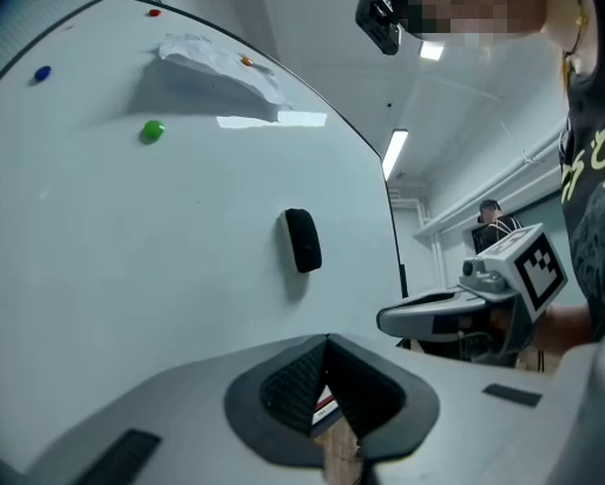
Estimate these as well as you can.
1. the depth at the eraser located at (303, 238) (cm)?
~29.0 centimetres
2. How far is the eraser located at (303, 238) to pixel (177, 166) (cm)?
~21.4 centimetres
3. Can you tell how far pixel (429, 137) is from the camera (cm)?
~239.0 centimetres
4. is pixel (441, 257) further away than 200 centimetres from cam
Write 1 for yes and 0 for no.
1
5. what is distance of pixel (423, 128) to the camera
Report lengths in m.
~2.263 metres
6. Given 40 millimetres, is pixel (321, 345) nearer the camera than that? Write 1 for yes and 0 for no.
0
